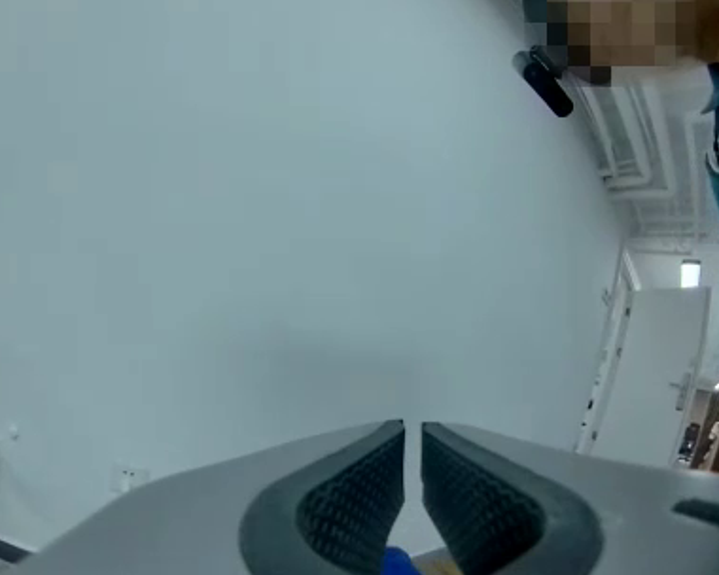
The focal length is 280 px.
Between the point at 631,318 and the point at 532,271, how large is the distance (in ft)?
6.621

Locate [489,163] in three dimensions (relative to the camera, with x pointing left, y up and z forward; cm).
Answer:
(-40.7, 40.4, 81.0)

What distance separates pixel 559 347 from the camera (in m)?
1.127

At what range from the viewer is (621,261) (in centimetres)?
160.0

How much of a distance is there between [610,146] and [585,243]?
59.6 centimetres

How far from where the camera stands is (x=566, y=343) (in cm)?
117.0

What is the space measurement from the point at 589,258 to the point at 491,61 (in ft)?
3.718

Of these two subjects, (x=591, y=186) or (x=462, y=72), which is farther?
(x=591, y=186)

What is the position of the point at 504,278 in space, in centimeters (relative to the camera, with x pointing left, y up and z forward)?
(-48.4, 2.8, 87.9)

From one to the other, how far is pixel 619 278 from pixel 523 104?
1.643 m

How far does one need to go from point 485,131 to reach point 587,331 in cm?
129.2

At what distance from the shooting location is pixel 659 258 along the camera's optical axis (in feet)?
5.611

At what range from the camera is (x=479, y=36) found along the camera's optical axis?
2.506ft

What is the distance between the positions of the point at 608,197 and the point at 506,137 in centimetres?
123.4

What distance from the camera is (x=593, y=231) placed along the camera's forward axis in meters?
1.266

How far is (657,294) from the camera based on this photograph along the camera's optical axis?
1.713 m

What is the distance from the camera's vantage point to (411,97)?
2.155 ft

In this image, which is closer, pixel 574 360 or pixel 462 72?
pixel 462 72

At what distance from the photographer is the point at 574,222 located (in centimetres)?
112.9

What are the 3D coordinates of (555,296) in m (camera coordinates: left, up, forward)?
(-0.851, -0.041, 1.067)
